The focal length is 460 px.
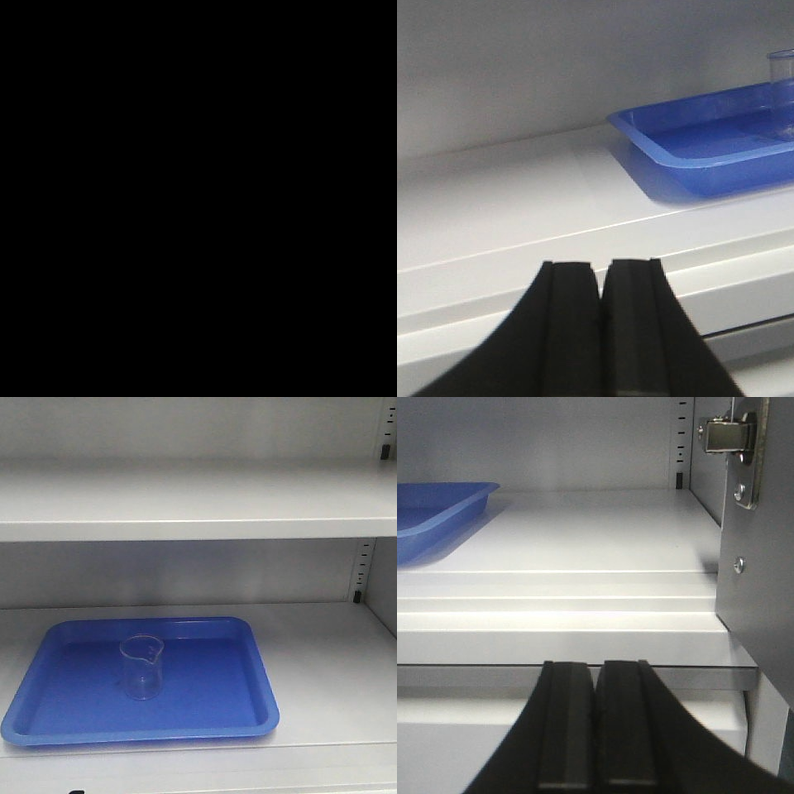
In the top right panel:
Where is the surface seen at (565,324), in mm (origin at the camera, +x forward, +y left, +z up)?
(89, 6, -24)

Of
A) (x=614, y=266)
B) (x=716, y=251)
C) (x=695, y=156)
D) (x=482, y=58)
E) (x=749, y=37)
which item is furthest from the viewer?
(x=749, y=37)

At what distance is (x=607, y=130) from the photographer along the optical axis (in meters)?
0.576

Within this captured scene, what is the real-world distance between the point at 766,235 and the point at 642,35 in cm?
43.2

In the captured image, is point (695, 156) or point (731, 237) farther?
point (695, 156)

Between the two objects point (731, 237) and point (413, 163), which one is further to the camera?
point (413, 163)

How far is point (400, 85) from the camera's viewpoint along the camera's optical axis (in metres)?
0.575

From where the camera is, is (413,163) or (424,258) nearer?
(424,258)

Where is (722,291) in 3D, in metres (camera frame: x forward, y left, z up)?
(0.224, -0.062, -0.045)

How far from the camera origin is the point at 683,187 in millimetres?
340

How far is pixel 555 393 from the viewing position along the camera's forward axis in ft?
0.238

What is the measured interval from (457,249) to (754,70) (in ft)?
1.698

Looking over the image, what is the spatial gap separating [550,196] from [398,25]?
1.122 ft

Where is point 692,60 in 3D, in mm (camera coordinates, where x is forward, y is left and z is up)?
(630, -135, 192)

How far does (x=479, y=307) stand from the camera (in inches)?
9.25

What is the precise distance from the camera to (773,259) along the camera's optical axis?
236 millimetres

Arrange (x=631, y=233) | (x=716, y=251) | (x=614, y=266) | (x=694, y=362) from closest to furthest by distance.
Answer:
(x=694, y=362)
(x=614, y=266)
(x=716, y=251)
(x=631, y=233)

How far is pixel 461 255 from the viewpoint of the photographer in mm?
293

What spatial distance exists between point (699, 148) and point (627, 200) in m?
0.131

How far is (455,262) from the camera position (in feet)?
0.934

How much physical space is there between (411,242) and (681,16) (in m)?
0.465

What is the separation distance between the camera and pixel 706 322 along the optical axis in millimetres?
228
